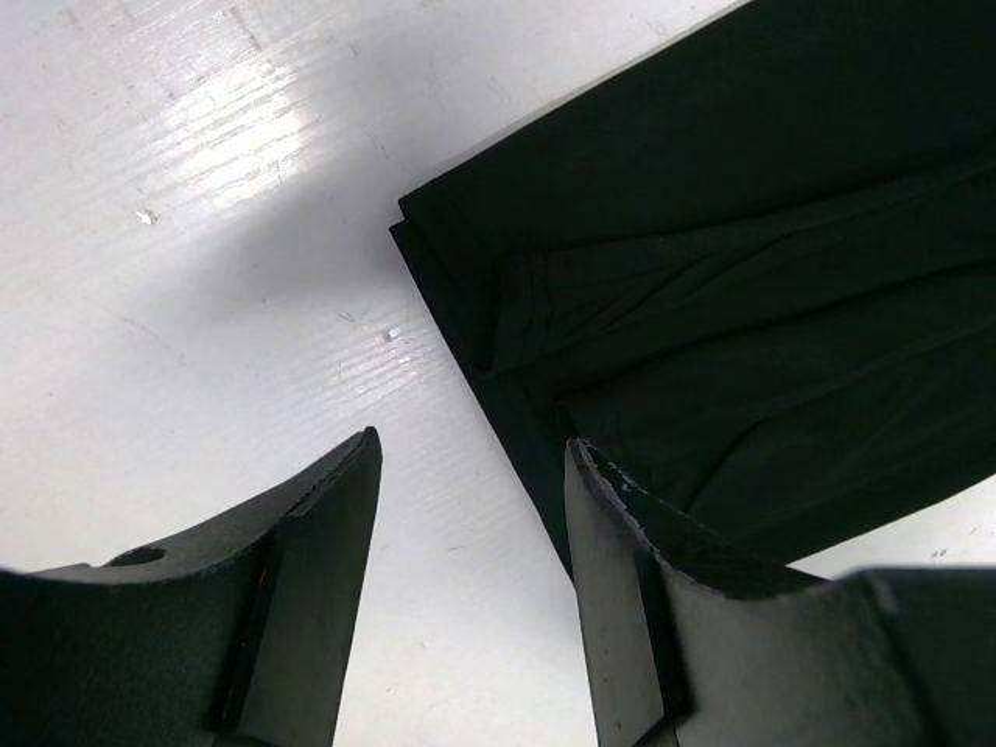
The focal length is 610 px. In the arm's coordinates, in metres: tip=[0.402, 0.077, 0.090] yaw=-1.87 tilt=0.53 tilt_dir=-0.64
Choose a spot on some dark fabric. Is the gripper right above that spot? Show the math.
Dark fabric: pixel (718, 273)
Going straight down, the gripper lands at: (440, 347)
Error right in the picture ≈ 0.104 m
Error up in the picture ≈ 0.025 m
Picture right, in the arm's axes = (cos(yaw), sin(yaw)) = (cos(-1.87), sin(-1.87)) = (-0.295, -0.956)
Picture up, in the arm's axes = (-sin(yaw), cos(yaw)) = (0.956, -0.295)
Move = error right × picture right + error up × picture up = 0.104 × (-0.295, -0.956) + 0.025 × (0.956, -0.295) = (-0.007, -0.107) m
New position = tip + move = (0.402, 0.077) + (-0.007, -0.107) = (0.395, -0.030) m
Length of the move = √((-0.007)² + (-0.107)²) = 0.107 m
Lined up (within 0.02 m)? 0.107 ≥ 0.02, so no
